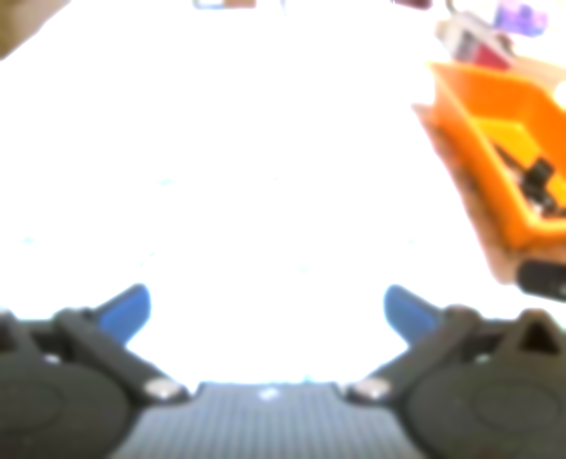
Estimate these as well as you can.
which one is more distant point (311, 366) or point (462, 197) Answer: Point (462, 197).
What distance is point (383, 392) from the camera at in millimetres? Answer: Approximately 61 millimeters.
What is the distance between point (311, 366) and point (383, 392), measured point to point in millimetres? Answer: Approximately 151 millimeters.
